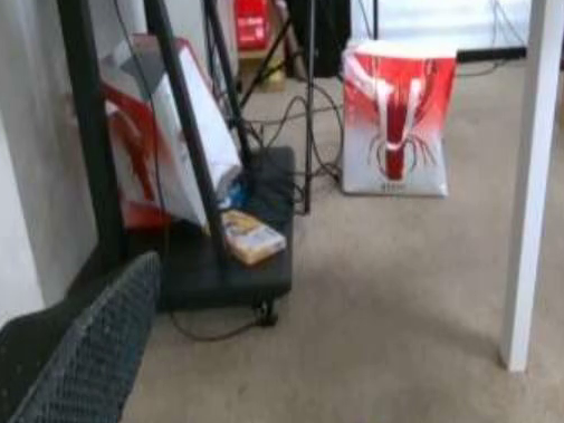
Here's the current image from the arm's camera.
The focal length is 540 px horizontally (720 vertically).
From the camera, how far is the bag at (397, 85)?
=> Roughly 1417 millimeters
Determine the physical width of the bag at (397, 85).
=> Roughly 266 millimeters
